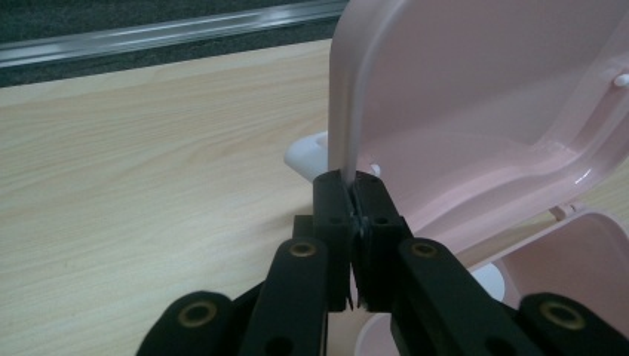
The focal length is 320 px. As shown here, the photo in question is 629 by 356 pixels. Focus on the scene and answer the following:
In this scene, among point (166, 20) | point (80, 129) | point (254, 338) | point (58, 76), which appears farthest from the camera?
point (166, 20)

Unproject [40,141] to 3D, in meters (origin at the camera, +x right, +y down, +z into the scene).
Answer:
(-0.252, -0.034, 0.293)

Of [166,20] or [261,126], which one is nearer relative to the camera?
[261,126]

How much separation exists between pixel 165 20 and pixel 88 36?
247mm

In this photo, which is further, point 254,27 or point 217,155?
point 254,27

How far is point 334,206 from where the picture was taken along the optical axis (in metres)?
0.087

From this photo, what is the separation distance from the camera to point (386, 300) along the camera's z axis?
0.269 ft

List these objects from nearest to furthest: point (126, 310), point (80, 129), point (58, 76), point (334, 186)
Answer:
point (334, 186) → point (126, 310) → point (80, 129) → point (58, 76)

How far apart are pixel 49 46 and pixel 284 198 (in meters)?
1.144

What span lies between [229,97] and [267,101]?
0.133 feet

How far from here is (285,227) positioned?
31.0cm

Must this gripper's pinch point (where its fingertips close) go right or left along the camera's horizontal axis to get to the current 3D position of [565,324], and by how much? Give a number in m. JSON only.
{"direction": "right", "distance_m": 0.033}

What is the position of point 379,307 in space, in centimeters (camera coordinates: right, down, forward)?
(1.7, 3.3, 8.3)

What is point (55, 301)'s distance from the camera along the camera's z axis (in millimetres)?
260

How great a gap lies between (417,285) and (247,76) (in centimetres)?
33.2

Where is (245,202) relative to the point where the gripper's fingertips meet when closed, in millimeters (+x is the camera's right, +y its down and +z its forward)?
(-76, 16, 198)

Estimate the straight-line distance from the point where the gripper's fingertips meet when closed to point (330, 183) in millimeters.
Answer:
13

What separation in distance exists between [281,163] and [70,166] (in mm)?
193

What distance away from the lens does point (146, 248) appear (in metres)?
0.284

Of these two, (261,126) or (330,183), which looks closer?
(330,183)

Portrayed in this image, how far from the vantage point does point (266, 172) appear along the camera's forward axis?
324 mm

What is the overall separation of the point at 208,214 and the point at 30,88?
0.210 meters

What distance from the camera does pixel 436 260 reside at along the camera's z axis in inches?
2.69

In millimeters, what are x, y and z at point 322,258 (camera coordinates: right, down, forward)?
(2, 17, 69)

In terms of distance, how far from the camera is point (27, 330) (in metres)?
0.251

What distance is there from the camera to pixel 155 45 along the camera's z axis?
1.088 meters

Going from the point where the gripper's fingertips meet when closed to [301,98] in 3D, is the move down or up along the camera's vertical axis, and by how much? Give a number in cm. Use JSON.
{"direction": "up", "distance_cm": 9.5}
